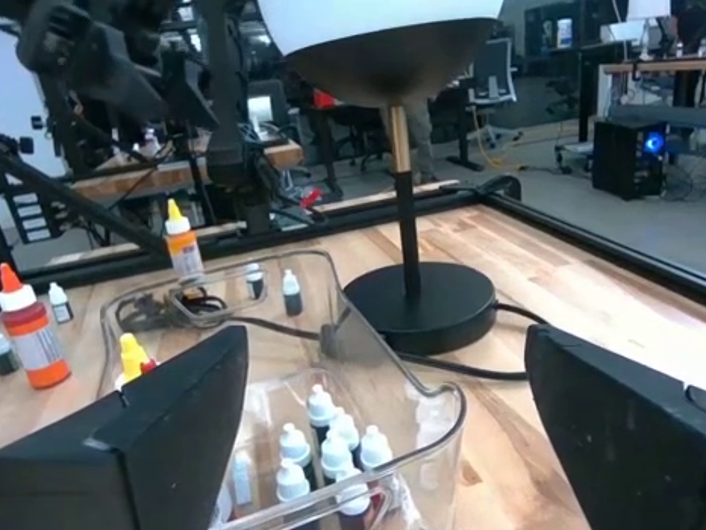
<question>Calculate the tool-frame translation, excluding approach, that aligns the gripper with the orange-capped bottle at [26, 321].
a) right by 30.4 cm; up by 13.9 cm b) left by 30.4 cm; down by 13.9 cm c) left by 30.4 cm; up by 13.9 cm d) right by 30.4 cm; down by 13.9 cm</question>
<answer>b) left by 30.4 cm; down by 13.9 cm</answer>
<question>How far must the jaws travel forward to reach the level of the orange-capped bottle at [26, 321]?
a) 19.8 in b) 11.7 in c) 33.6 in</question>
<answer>b) 11.7 in</answer>
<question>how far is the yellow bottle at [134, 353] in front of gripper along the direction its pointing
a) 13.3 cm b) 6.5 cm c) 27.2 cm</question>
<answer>a) 13.3 cm</answer>
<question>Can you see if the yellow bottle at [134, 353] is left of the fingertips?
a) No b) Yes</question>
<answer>b) Yes</answer>
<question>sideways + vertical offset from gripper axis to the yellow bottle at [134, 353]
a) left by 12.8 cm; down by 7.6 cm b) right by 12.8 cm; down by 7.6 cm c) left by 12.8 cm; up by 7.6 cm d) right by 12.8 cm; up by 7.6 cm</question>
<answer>a) left by 12.8 cm; down by 7.6 cm</answer>
